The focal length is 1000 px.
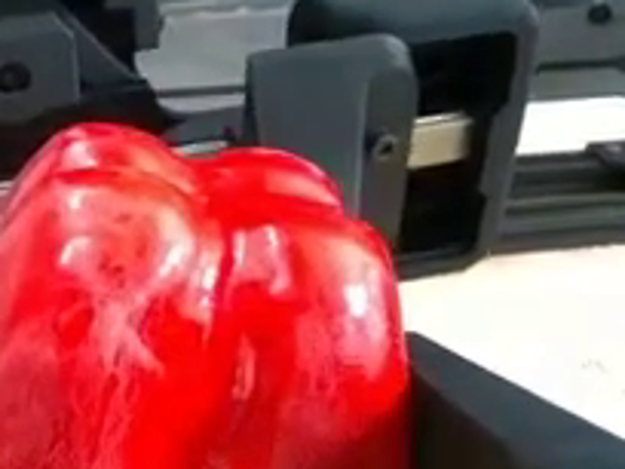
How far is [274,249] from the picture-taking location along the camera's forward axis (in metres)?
0.095

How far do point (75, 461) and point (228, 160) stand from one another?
0.131 feet

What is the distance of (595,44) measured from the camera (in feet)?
10.748

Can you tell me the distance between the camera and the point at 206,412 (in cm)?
8.9

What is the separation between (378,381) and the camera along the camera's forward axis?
9.5cm

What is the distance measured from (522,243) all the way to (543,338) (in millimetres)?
77

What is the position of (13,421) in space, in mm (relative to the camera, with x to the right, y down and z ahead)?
(-26, 16, 84)

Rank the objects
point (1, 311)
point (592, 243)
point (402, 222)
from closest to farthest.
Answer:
point (1, 311), point (402, 222), point (592, 243)

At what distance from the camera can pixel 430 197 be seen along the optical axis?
0.200 meters

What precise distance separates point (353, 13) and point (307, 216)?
0.320 feet

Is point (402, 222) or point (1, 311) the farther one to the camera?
point (402, 222)

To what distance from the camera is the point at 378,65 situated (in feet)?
0.589

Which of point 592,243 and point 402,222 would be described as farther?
point 592,243

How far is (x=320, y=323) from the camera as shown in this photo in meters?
0.092

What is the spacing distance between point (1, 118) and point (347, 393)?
8.5cm

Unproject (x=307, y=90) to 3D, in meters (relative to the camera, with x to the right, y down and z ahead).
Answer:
(-0.001, -0.025, 0.177)

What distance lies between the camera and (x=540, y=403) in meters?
0.093

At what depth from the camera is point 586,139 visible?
652mm

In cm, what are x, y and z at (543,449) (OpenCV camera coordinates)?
(1.7, 1.6, 8.3)

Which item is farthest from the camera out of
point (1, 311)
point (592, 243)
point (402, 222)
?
point (592, 243)

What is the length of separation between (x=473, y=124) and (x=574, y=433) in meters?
0.109
